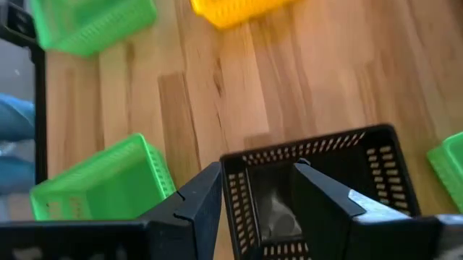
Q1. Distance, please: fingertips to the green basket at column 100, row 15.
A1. The distance from the fingertips to the green basket at column 100, row 15 is 29 centimeters.

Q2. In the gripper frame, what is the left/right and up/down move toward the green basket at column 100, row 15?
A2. The in-plane displacement from the gripper axis to the green basket at column 100, row 15 amounts to 17 centimeters left and 9 centimeters up.

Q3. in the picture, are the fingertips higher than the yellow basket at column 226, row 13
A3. No.

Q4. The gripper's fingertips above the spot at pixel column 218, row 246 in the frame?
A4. Yes.

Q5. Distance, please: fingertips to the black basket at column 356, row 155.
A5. The distance from the fingertips to the black basket at column 356, row 155 is 18 centimeters.

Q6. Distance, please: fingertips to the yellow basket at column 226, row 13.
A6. The distance from the fingertips to the yellow basket at column 226, row 13 is 22 centimeters.

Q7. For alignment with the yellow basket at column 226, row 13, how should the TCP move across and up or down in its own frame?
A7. Aligning the claw with the yellow basket at column 226, row 13 in gripper coordinates takes 2 centimeters left and 9 centimeters up.

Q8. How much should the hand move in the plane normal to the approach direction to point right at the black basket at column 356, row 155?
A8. The in-plane displacement from the gripper axis to the black basket at column 356, row 155 amounts to 12 centimeters right and 6 centimeters down.

